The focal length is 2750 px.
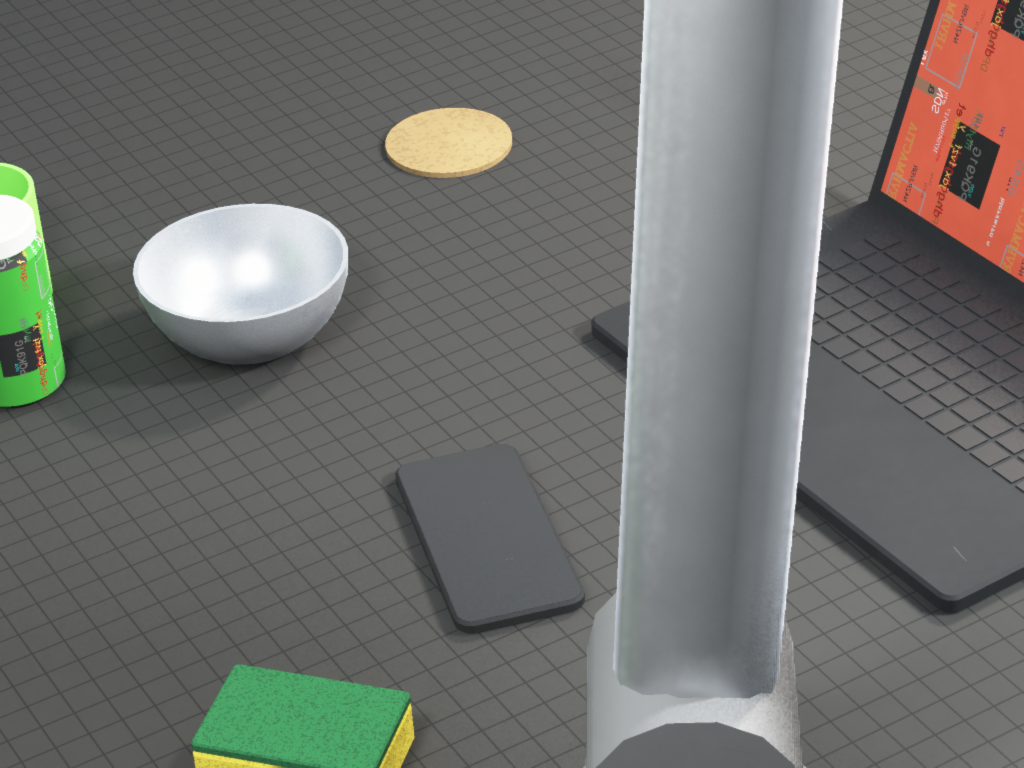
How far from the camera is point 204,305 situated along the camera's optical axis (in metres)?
1.73

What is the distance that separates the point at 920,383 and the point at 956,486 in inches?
3.86

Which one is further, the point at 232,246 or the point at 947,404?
the point at 232,246

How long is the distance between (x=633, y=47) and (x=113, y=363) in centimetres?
50.0

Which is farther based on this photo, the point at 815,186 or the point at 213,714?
the point at 213,714

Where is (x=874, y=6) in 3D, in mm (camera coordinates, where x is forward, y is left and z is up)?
(2018, -266, 277)

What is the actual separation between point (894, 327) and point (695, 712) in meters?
0.51

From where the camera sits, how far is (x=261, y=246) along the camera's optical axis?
68.43 inches

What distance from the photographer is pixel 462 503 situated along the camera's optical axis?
1.55m

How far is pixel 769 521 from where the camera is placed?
116.4cm

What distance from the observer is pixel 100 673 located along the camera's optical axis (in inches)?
57.47

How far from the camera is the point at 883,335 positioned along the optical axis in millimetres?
1655

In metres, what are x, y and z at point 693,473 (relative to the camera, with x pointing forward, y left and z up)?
(1.140, -0.075, -0.037)

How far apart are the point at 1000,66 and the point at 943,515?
12.67 inches

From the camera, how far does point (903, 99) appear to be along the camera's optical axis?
1.75 meters

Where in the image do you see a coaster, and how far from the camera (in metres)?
(448, 142), 1.882 metres

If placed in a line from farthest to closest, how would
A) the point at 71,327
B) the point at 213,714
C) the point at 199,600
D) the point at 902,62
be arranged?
the point at 902,62
the point at 71,327
the point at 199,600
the point at 213,714

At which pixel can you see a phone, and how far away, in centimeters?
[488, 539], 152.2 centimeters

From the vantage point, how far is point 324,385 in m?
1.66
